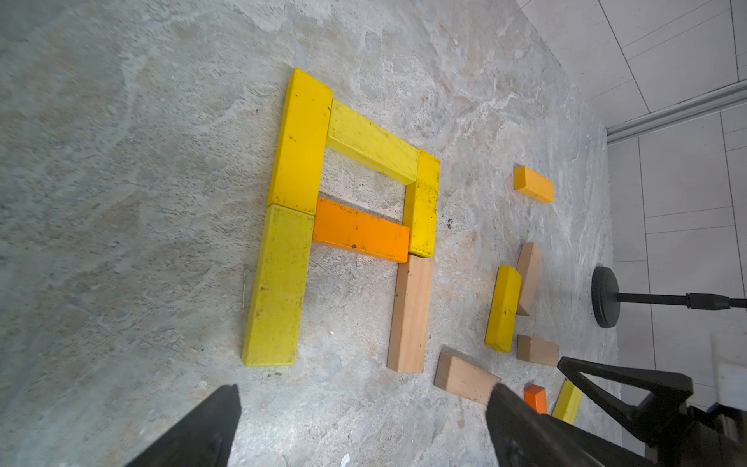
Q1. Lateral offset, tool tip to the scuffed orange block at pixel (530, 183)?
A1. 22.4 centimeters right

Q2. Could you estimate how far the paler yellow bar at pixel (270, 341) is from the fingertips of the gripper?
A2. 7.4 centimeters

Q3. How far to go forward till I'm level with the scuffed orange block at pixel (530, 183)?
A3. 28.2 centimeters

